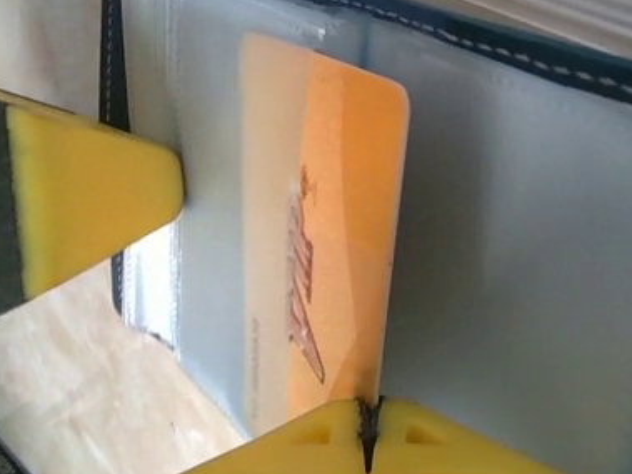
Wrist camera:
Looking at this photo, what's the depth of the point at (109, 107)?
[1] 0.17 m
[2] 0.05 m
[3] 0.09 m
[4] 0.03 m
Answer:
1
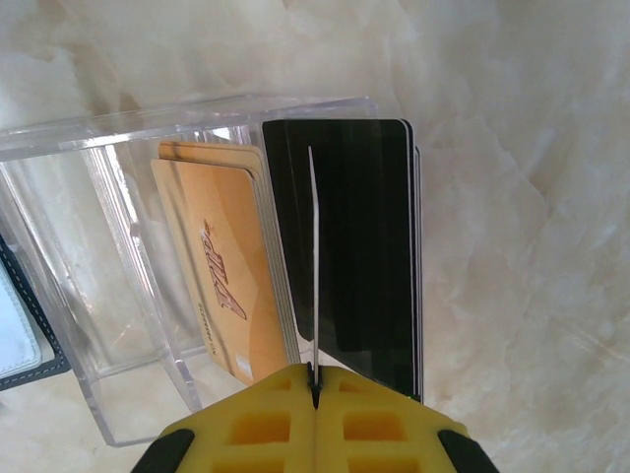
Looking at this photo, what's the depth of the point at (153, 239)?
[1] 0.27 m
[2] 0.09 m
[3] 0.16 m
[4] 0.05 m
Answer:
3
